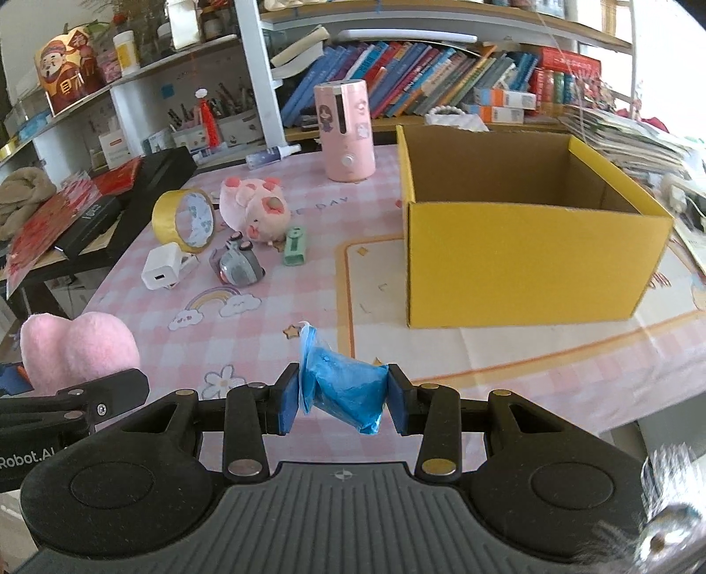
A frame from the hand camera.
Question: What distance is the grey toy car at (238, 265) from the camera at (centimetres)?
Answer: 32.8 centimetres

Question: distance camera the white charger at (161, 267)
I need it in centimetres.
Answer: 33.6 centimetres

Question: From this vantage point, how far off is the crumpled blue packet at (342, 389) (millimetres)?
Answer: 122 millimetres

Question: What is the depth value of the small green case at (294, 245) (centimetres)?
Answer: 37.2 centimetres

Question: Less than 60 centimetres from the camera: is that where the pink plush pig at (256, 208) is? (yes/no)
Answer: yes

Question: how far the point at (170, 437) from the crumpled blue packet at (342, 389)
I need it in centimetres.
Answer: 7.1 centimetres

